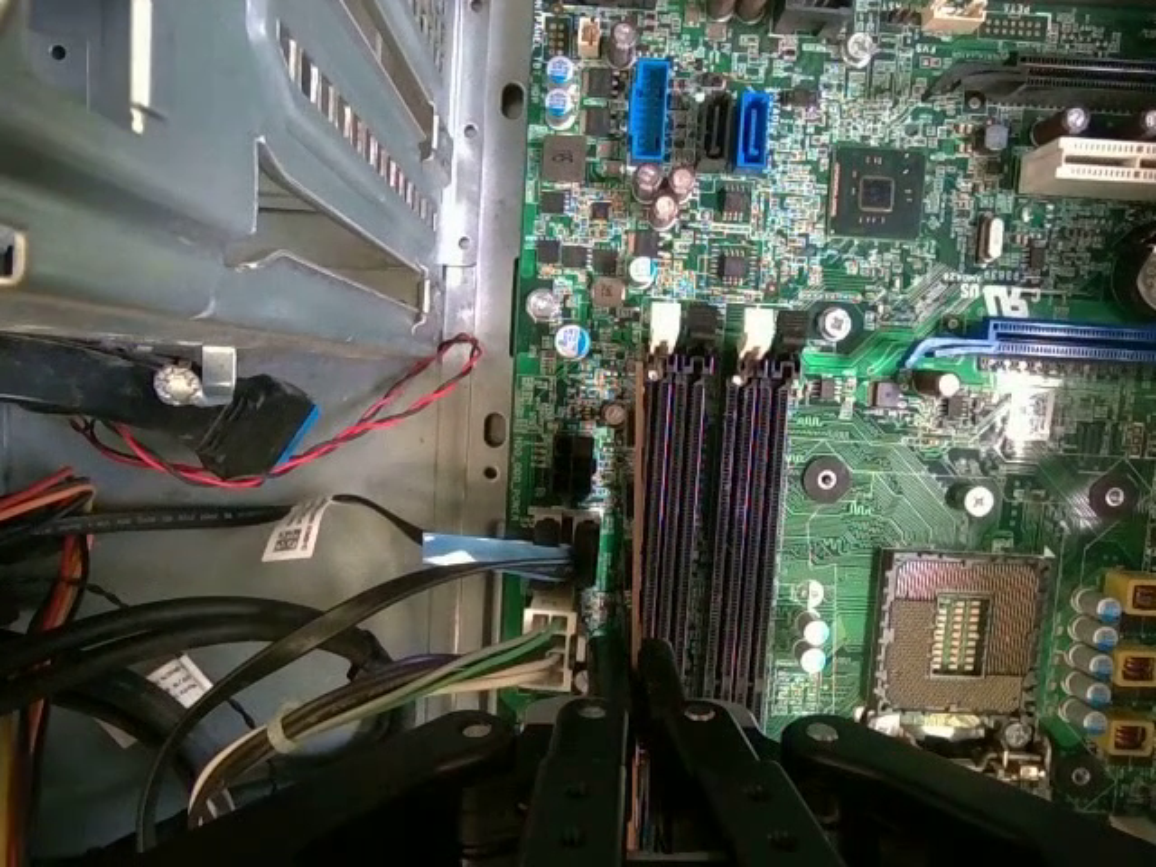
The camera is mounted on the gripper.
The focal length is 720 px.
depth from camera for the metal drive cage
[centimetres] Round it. 8 centimeters
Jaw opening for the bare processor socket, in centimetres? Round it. 4 centimeters
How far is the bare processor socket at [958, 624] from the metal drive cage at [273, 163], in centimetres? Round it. 19 centimeters
